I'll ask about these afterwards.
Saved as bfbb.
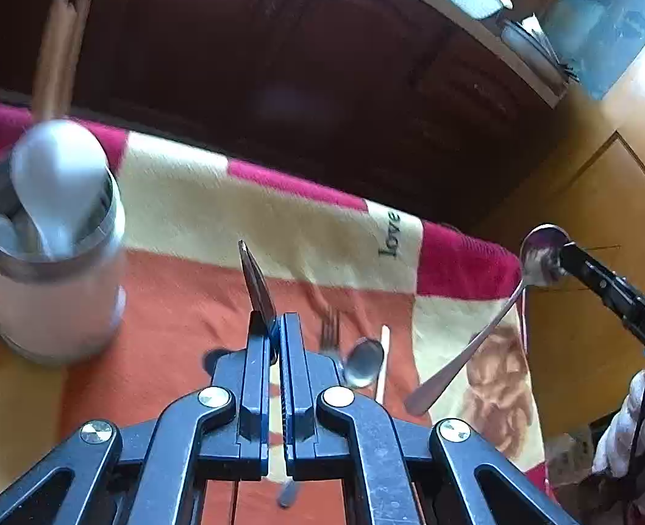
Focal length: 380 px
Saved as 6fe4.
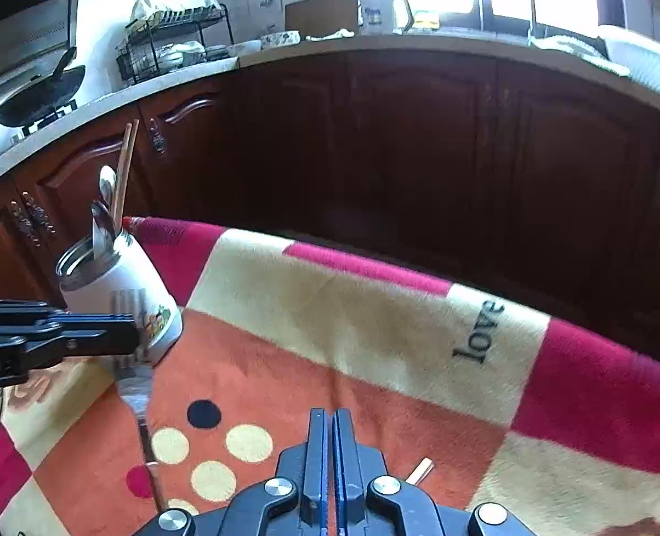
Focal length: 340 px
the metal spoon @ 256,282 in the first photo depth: 11 centimetres
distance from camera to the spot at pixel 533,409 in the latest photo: 20 centimetres
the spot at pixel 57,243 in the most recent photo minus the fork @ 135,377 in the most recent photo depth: 52 centimetres
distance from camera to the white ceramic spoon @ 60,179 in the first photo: 16 centimetres
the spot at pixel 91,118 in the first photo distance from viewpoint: 92 centimetres
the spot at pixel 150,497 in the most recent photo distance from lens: 19 centimetres
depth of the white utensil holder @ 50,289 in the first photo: 15 centimetres
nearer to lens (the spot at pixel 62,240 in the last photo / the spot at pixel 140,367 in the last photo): the spot at pixel 140,367 in the last photo
